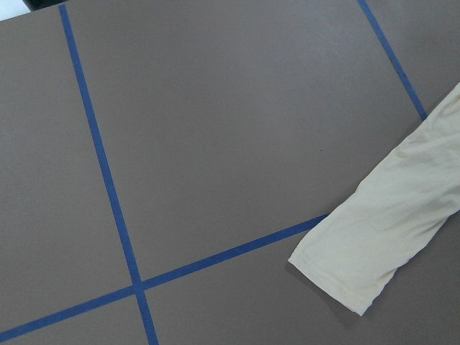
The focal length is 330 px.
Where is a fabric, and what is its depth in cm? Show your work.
Position in the image: (352, 253)
Edge pixels: (372, 171), (437, 230)
Span in the image = sqrt((437 - 372)^2 + (230 - 171)^2) = 88 px
Real span: about 10.0 cm
Distance = focal length * real span / span in the image = 330 * 10.0 / 88 = 37.5 cm
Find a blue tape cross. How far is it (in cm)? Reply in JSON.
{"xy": [117, 212], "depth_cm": 39.3}
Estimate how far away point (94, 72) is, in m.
0.437
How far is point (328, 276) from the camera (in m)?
0.373
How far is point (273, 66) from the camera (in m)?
0.442
